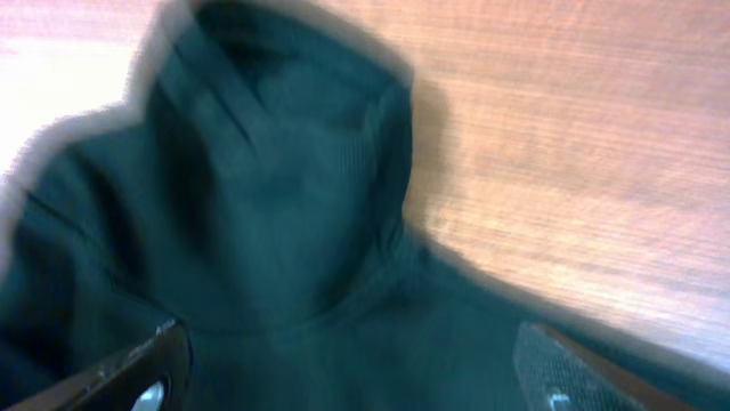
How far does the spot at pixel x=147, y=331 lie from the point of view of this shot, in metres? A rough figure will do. 0.15 metres
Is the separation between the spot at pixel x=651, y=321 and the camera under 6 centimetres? nope
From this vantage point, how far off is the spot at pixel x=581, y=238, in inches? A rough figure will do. 5 inches
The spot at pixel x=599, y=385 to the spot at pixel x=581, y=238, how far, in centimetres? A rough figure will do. 8 centimetres
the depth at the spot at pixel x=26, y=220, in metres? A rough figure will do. 0.17 metres
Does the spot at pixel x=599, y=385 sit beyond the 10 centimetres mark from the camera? nope
